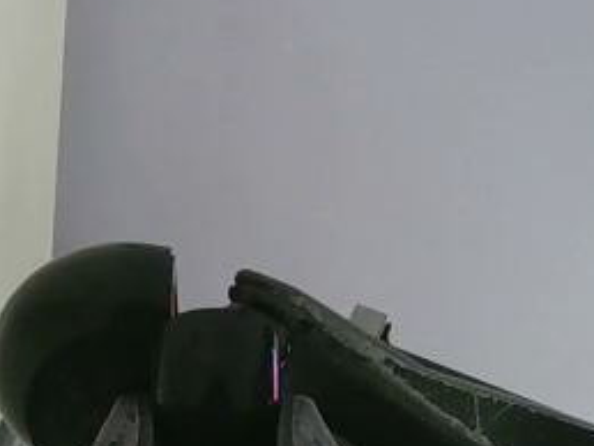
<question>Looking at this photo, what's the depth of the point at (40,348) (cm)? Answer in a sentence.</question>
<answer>The distance between the lens and the point at (40,348) is 14.2 centimeters.</answer>
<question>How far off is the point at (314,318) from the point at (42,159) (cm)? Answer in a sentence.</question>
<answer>The 3D distance between the point at (42,159) and the point at (314,318) comes to 52.2 centimeters.</answer>
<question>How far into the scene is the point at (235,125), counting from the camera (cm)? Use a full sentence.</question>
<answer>The distance from the camera to the point at (235,125) comes out to 77.9 centimeters.</answer>
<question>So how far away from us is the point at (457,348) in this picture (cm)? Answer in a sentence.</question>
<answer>Relative to the camera, the point at (457,348) sits at a depth of 84.4 centimeters.</answer>
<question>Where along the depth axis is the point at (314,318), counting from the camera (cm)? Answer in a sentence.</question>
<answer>The image puts the point at (314,318) at a depth of 15.8 centimeters.</answer>
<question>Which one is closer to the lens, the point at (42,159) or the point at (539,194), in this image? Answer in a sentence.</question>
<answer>Looking at the point at (42,159) and the point at (539,194), the camera sits closer to the point at (42,159).</answer>
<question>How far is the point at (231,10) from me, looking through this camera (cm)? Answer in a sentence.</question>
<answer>Looking through the camera, the point at (231,10) is about 75.2 centimeters away.</answer>
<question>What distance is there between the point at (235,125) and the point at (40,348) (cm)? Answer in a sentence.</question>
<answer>The direct distance between the point at (235,125) and the point at (40,348) works out to 64.6 centimeters.</answer>
